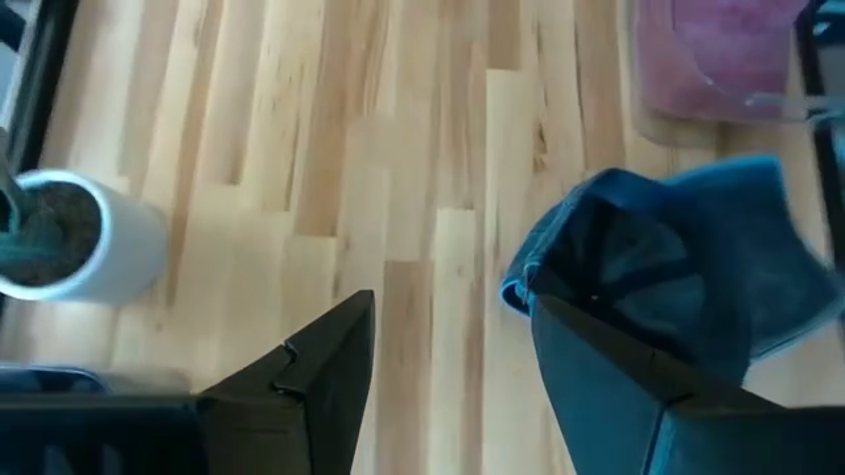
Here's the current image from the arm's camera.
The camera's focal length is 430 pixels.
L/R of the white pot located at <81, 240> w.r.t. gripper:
left
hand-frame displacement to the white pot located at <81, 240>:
left: 10.1 inches, down: 1.9 inches, forward: 7.3 inches
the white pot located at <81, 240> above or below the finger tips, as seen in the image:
above
